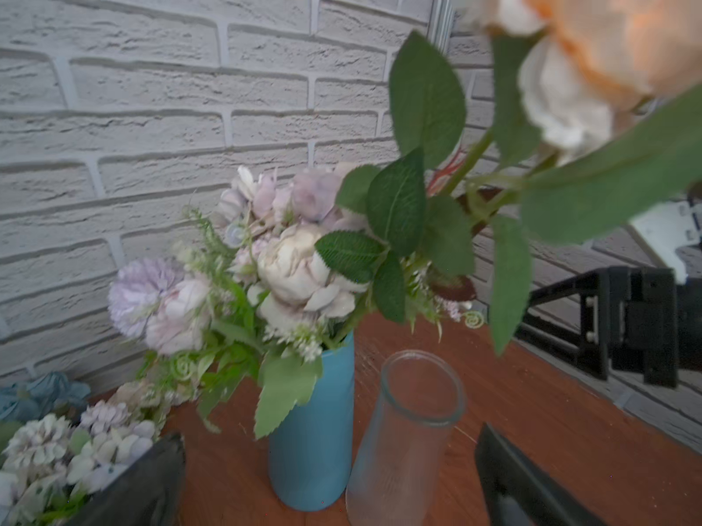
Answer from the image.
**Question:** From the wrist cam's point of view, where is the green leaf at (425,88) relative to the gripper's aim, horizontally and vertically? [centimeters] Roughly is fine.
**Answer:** 4 cm right, 10 cm up

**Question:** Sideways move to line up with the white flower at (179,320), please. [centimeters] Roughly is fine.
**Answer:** 8 cm left

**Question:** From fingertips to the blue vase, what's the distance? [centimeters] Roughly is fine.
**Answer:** 21 cm

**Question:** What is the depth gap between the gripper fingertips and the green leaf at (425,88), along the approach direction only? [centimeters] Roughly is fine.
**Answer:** 8 cm

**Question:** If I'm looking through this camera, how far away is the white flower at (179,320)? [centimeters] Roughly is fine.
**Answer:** 17 cm

